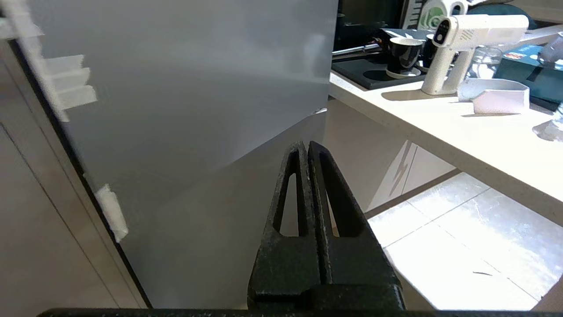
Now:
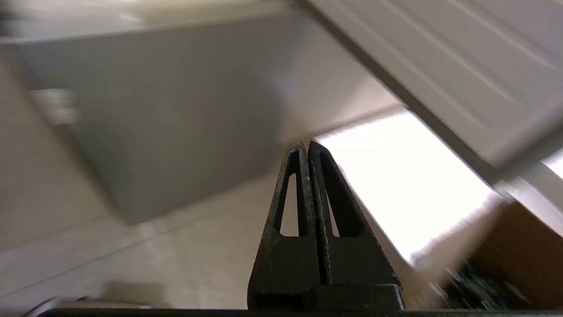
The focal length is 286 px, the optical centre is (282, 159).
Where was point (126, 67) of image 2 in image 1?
[172, 180]
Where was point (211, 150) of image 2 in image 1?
[247, 249]
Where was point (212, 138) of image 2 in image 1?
[247, 237]
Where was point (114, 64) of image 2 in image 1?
[162, 179]
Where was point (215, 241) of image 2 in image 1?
out of view
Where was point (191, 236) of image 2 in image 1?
out of view
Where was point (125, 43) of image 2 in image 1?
[171, 161]
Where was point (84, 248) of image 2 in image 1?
out of view
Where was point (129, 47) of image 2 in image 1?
[174, 163]
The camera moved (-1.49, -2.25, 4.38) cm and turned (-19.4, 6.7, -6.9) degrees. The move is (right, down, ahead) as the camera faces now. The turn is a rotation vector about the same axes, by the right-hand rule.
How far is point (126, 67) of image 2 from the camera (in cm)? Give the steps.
Same point in image 1: (172, 180)
Lens distortion: small
Corrected for the turn = (172, 180) rotated by (19.4, -6.7, 6.9) degrees = (130, 63)
Disparity in x = 130 - 126 = 4 px, too small to triangulate
Depth by eye ~ 57.4 cm
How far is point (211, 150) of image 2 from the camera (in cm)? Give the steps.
Same point in image 1: (247, 249)
Lens distortion: small
Corrected for the turn = (247, 249) rotated by (19.4, -6.7, 6.9) degrees = (210, 144)
Disparity in y = 144 - 150 = -6 px, too small to triangulate
Depth by eye ~ 93.3 cm
